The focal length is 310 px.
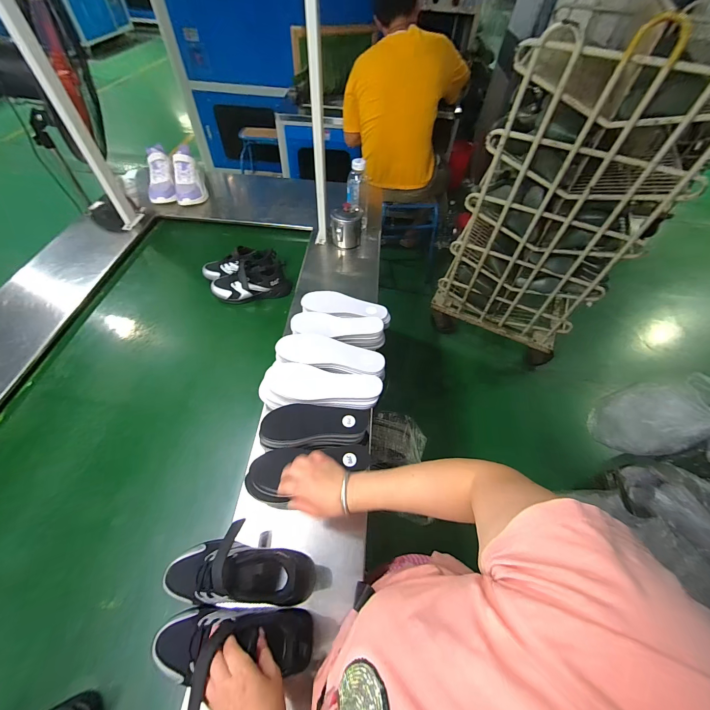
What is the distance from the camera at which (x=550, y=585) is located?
6.50 inches

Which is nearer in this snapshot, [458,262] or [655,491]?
[655,491]

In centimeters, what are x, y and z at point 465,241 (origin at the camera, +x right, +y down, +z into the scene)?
(48.9, -50.5, 136.3)

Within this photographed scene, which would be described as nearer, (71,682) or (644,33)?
(71,682)

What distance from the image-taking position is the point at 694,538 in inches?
38.47

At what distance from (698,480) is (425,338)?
1348mm

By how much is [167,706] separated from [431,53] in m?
2.039

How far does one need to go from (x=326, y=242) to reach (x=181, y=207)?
548 mm

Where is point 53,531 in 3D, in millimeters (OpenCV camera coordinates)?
(-537, 314, 547)

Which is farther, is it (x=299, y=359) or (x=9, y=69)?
(x=9, y=69)

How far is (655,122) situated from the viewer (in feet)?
2.915

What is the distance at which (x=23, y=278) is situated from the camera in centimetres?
85.6

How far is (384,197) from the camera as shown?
5.225 ft

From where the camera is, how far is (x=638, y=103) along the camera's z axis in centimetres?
85.2

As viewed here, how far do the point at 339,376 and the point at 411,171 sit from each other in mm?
1340

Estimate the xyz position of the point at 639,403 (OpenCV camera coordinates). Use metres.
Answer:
(0.922, 0.158, 0.995)

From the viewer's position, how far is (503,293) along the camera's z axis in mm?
1499

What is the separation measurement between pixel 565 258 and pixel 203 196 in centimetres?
146.3

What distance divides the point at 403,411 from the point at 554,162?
153.2 cm

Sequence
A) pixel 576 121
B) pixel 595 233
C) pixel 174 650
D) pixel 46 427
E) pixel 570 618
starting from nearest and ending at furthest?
pixel 570 618 < pixel 174 650 < pixel 46 427 < pixel 576 121 < pixel 595 233

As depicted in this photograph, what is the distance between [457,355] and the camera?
1.810 m

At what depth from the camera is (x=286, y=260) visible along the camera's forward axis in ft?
3.276

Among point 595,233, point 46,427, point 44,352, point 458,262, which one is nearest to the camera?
point 46,427
